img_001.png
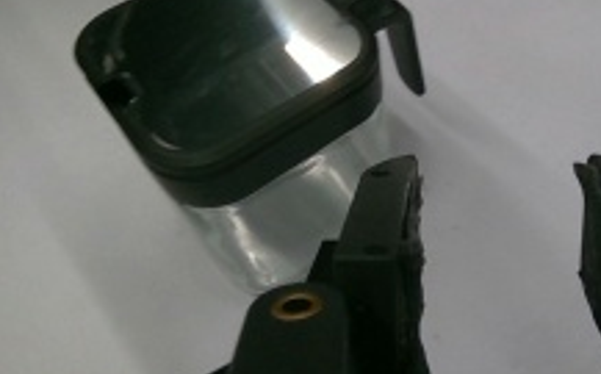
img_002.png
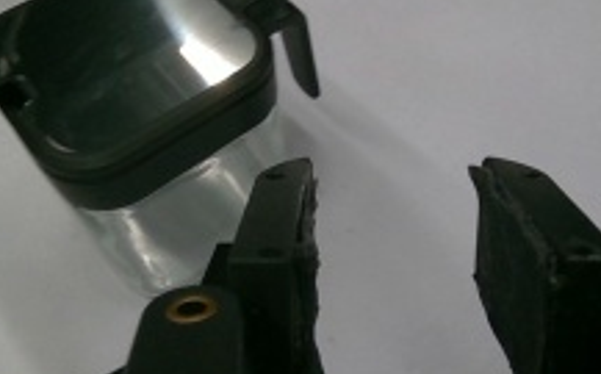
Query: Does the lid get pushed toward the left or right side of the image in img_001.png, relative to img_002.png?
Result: right
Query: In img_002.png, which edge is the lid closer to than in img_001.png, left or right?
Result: left
